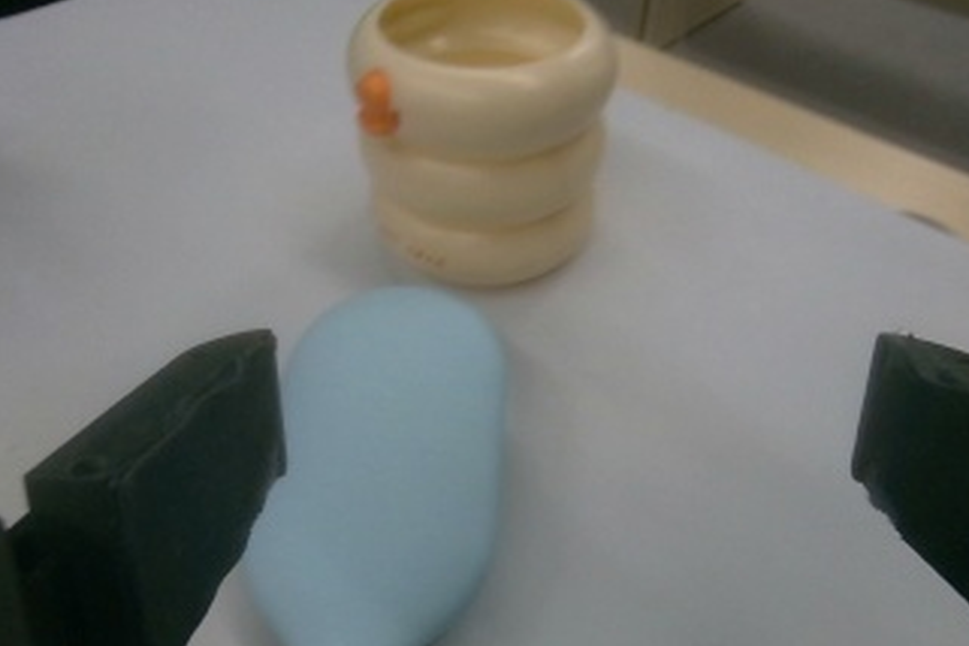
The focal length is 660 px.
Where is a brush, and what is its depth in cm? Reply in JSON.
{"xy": [387, 451], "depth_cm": 19.2}
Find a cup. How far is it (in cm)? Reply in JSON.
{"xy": [481, 125], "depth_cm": 22.7}
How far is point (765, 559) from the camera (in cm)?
21.5
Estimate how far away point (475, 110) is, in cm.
22.3
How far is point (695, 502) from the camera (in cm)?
22.8
